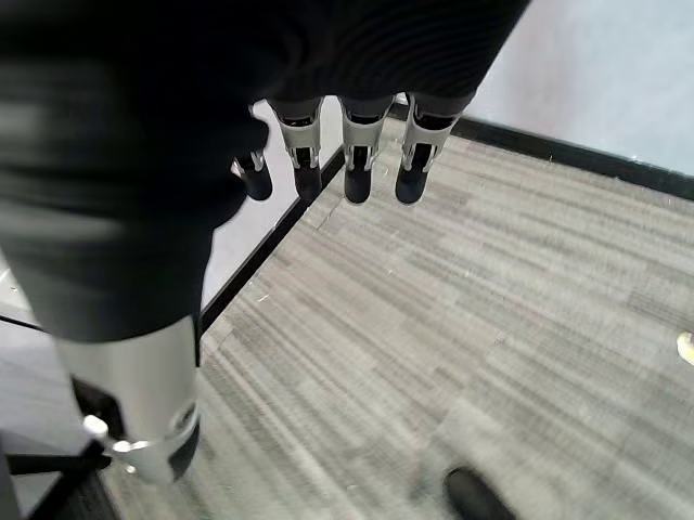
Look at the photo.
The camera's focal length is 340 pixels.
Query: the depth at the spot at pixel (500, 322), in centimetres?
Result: roughly 67.6 centimetres
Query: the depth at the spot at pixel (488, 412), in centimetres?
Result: roughly 62.0 centimetres
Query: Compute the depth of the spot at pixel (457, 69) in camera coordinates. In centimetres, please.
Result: roughly 8.8 centimetres
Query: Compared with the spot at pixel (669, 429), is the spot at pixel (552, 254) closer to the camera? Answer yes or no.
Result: no
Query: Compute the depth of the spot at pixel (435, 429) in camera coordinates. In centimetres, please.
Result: roughly 63.8 centimetres
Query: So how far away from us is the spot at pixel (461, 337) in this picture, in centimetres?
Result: roughly 69.0 centimetres
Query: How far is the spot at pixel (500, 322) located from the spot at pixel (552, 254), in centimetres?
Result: roughly 17.8 centimetres
